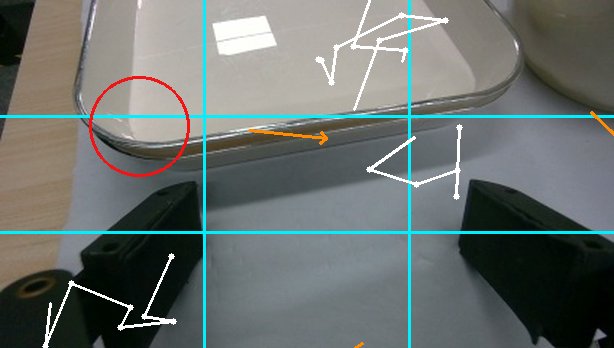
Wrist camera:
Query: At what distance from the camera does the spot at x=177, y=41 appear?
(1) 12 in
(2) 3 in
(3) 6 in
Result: (3)
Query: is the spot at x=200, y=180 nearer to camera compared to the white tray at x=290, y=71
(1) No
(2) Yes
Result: (2)
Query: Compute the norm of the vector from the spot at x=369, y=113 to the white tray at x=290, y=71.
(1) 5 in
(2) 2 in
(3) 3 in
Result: (2)
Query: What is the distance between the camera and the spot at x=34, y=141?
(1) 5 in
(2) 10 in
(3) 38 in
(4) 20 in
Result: (1)
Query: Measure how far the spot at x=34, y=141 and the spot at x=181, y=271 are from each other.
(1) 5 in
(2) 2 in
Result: (1)
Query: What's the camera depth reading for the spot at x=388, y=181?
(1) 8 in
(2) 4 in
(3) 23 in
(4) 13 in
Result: (2)
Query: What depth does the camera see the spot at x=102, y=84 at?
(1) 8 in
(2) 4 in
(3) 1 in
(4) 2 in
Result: (2)
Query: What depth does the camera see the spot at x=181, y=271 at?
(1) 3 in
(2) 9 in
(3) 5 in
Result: (1)
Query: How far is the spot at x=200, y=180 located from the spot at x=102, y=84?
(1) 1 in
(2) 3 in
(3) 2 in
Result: (3)
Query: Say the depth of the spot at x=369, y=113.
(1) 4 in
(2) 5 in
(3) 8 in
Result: (1)
